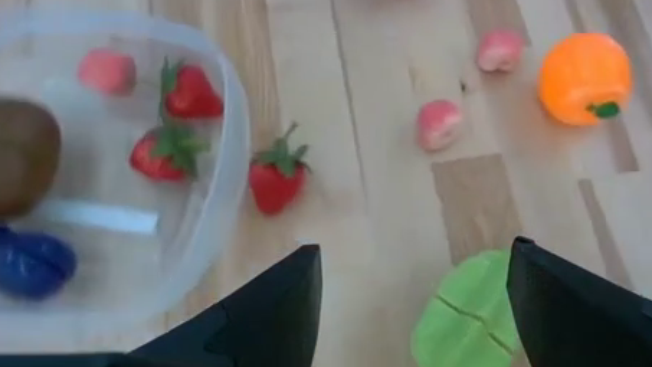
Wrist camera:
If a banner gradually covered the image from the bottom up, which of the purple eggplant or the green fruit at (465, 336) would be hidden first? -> The green fruit.
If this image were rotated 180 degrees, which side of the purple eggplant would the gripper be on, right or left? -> Left.
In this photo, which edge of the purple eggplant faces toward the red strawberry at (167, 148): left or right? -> Right.
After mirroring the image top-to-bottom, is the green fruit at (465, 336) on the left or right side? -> Right.
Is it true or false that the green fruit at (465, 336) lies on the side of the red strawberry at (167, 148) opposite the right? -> False.
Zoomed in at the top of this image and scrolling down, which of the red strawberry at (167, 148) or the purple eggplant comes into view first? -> The red strawberry.
